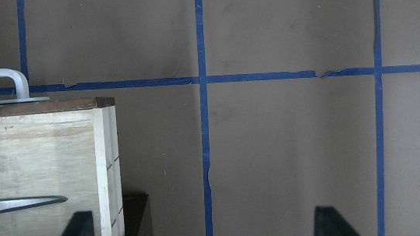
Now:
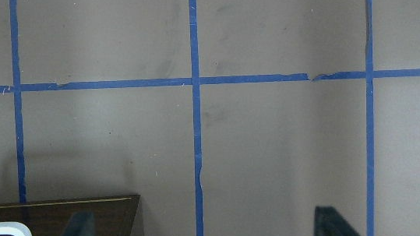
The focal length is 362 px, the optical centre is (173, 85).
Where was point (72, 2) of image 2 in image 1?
[78, 3]
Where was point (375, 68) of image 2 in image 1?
[383, 64]
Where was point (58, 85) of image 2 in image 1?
[66, 86]
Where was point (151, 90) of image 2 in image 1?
[158, 90]
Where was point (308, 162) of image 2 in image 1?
[317, 160]
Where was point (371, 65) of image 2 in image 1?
[379, 60]
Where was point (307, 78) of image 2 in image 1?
[315, 75]
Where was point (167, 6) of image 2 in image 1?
[173, 5]
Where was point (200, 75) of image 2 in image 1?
[207, 74]
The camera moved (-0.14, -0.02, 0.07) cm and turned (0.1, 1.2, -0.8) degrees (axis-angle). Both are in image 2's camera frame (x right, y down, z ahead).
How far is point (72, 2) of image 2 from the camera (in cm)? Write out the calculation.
In image 1: (78, 3)
Lens distortion: small
Corrected for the turn = (78, 3) rotated by (-0.1, -1.2, 0.8) degrees = (71, 2)
Shift in x = 71 - 72 = -1 px, too small to triangulate
Depth by eye ≈ 47.9 cm
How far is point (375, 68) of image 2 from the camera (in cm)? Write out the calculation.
In image 1: (383, 64)
Lens distortion: small
Corrected for the turn = (383, 64) rotated by (-0.1, -1.2, 0.8) degrees = (373, 68)
Shift in x = 373 - 375 = -2 px, too small to triangulate
Depth by eye ≈ 48.5 cm
